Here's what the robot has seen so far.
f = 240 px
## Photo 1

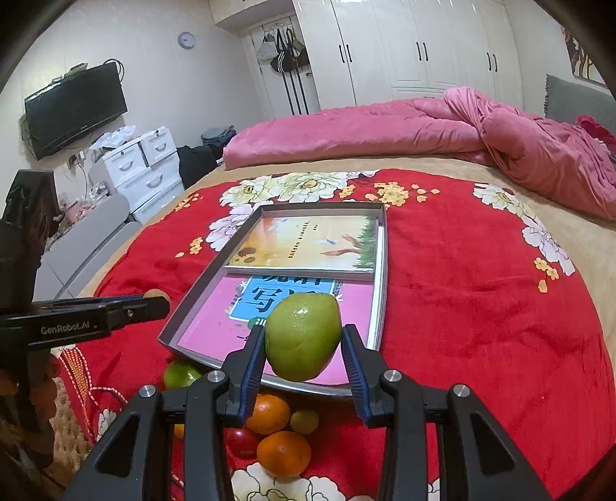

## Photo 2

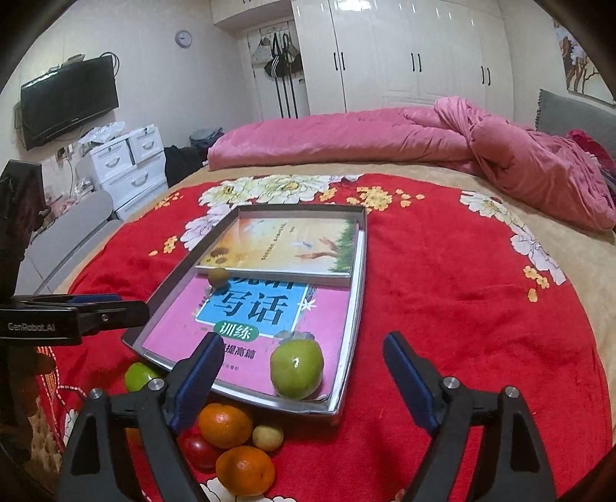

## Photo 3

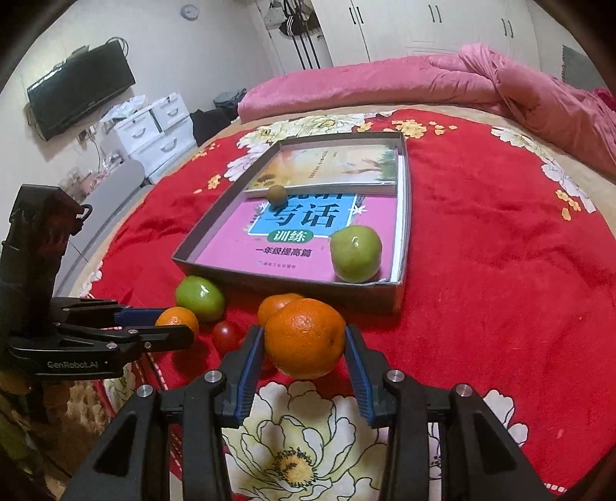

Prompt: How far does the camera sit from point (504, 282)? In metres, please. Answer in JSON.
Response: {"result_m": 0.142}

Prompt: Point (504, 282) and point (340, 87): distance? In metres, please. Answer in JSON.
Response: {"result_m": 0.714}

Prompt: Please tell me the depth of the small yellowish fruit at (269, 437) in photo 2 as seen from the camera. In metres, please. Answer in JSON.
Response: {"result_m": 0.135}

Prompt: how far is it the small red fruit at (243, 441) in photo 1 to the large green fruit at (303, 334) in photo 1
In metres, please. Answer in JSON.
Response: {"result_m": 0.130}

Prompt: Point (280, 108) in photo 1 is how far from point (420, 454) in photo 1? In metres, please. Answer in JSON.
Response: {"result_m": 3.672}

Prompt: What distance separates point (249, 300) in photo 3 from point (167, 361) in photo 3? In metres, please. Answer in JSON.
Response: {"result_m": 0.102}

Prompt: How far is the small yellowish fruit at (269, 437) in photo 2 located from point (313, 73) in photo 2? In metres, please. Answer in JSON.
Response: {"result_m": 2.819}

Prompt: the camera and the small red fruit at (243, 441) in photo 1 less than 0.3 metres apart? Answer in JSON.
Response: {"result": true}

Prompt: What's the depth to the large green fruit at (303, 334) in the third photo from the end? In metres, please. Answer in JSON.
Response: {"result_m": 0.104}

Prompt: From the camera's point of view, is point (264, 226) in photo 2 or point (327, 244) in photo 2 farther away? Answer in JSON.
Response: {"result": "point (264, 226) in photo 2"}

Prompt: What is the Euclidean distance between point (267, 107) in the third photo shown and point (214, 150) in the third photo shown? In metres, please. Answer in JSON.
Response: {"result_m": 0.311}

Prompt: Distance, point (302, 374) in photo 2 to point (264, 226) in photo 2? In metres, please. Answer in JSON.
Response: {"result_m": 0.269}

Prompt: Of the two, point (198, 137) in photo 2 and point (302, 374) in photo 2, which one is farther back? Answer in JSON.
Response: {"result": "point (198, 137) in photo 2"}

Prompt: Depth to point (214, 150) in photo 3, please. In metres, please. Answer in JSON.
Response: {"result_m": 0.533}

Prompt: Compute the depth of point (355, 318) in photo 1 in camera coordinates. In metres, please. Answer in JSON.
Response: {"result_m": 0.238}

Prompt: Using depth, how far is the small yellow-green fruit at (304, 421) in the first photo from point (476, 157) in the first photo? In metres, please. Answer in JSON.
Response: {"result_m": 0.791}

